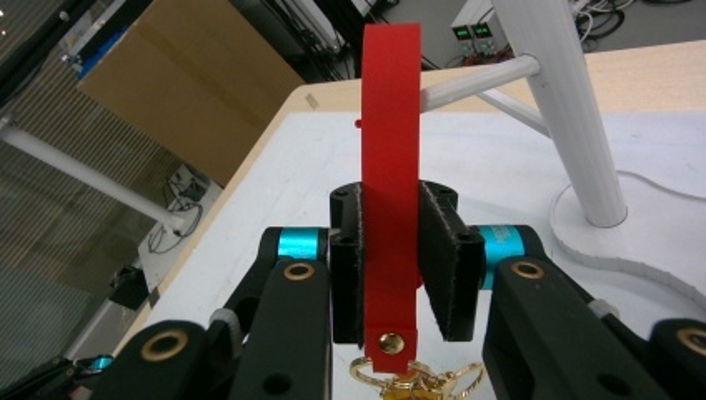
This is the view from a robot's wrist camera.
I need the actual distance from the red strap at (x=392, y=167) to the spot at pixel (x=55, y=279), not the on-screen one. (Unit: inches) 112.5 inches
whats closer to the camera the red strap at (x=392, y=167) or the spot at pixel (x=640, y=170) The red strap at (x=392, y=167)
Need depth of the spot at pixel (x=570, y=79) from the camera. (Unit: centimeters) 12.9 centimeters
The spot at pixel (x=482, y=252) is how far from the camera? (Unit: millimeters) 75 millimeters
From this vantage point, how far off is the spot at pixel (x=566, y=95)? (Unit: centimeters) 13.4 centimeters
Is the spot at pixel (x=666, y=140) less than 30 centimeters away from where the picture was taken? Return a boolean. True
